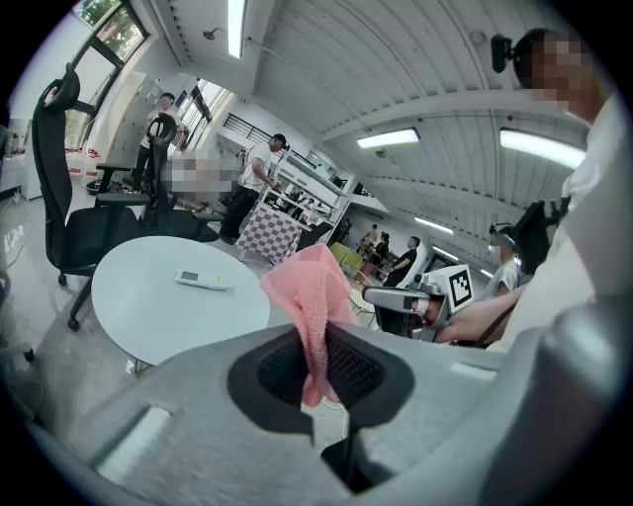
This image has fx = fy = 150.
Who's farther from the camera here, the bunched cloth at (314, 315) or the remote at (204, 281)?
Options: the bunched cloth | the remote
the remote
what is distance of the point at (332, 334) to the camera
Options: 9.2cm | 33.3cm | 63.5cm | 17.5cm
9.2cm
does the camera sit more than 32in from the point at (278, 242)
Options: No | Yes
Yes
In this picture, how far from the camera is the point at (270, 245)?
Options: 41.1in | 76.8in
76.8in
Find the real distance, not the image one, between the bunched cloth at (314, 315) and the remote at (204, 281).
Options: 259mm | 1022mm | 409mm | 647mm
409mm
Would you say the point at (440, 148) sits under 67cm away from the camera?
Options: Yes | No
No
